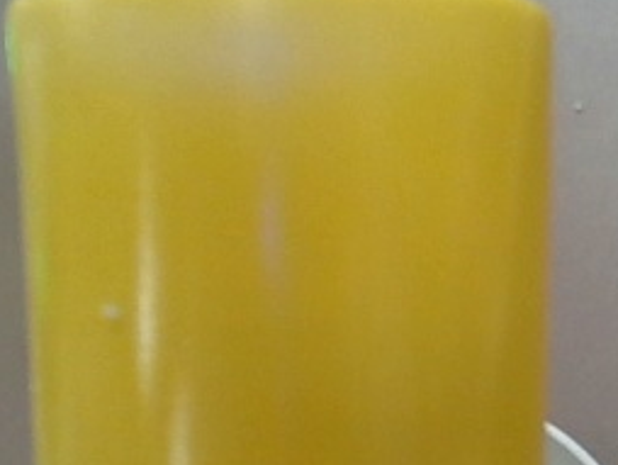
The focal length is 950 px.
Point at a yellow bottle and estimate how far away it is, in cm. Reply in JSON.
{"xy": [281, 69], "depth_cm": 6.8}
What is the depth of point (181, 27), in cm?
6.8
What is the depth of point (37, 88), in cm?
7.4
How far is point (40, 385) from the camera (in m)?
0.078
